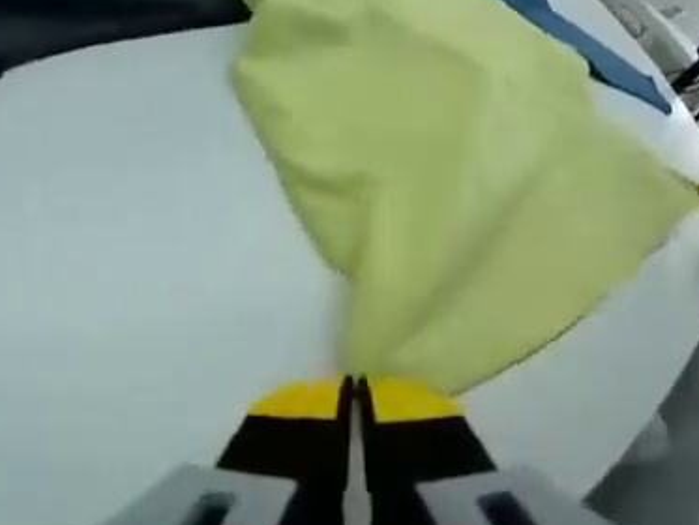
What's the depth to the surface at column 297, row 417, in centimetres? Tell me briefly.
Answer:
The depth is 9.7 cm.
What's the z-distance of the surface at column 653, row 374 from the camera, in centimetres? Tell me briefly.
Answer:
Its depth is about 19.6 cm.
How far do you reckon the surface at column 64, row 336 is from the surface at column 578, row 25, in centimetres? Tell me briefly.
Answer:
approx 62.1 cm
Which has the larger distance to the camera, the surface at column 493, row 195 or the surface at column 578, row 25? Tell me briefly.
Answer:
It would be the surface at column 578, row 25.
Which is farther away in this picture, the surface at column 583, row 475 or the surface at column 465, row 488? Tell me briefly.
Answer:
the surface at column 583, row 475
I'm checking: the surface at column 64, row 336 further than 7 cm from the camera? Return a boolean.
Answer:
True
Please determine how far apart the surface at column 465, row 488 and the surface at column 583, row 475 are. (in centimetres) Tell me briefly.
Answer:
Just about 14.7 cm.
